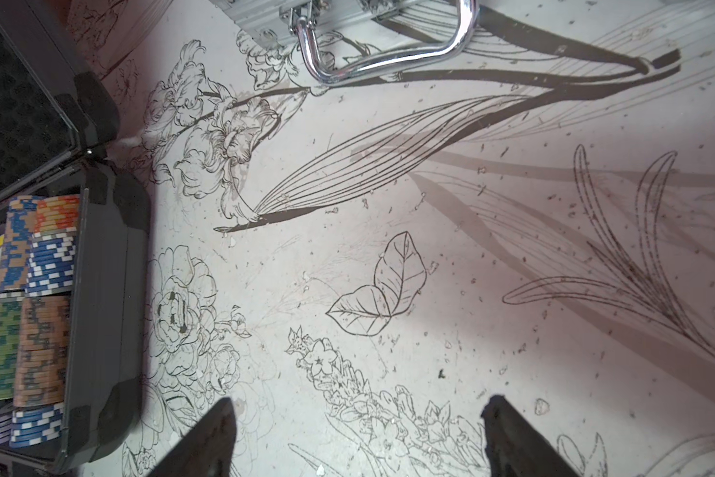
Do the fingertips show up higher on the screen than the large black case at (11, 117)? No.
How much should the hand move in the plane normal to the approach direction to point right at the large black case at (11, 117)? Move the gripper 0.296 m left and 0.046 m up.
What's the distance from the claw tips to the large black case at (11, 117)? Distance is 0.372 m.
